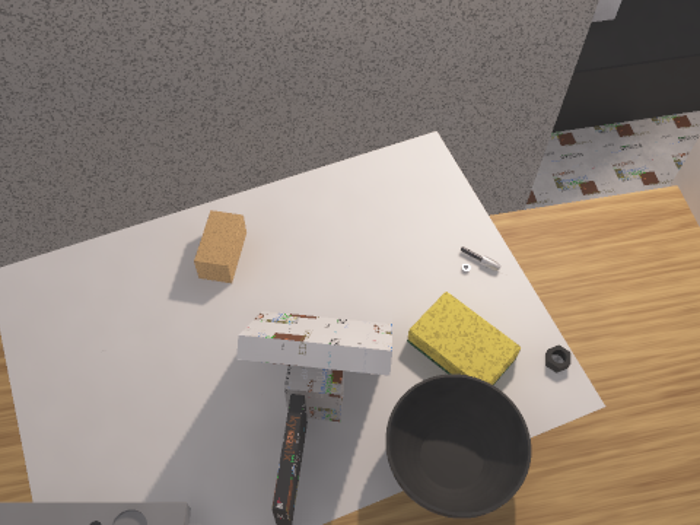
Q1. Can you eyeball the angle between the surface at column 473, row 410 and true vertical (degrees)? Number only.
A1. 50

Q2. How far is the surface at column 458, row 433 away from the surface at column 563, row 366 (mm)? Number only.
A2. 144

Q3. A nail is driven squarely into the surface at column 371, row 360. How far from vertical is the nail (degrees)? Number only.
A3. 38

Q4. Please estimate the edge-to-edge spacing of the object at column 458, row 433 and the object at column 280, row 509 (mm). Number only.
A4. 85

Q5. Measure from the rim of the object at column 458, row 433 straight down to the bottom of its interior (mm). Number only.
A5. 51

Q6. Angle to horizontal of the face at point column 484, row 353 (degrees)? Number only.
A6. 0

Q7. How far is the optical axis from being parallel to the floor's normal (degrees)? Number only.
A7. 32

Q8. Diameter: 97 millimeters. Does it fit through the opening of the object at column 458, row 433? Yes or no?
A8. yes

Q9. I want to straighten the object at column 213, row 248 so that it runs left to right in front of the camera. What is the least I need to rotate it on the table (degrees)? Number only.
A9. 80

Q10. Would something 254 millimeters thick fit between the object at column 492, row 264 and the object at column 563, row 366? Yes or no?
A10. no

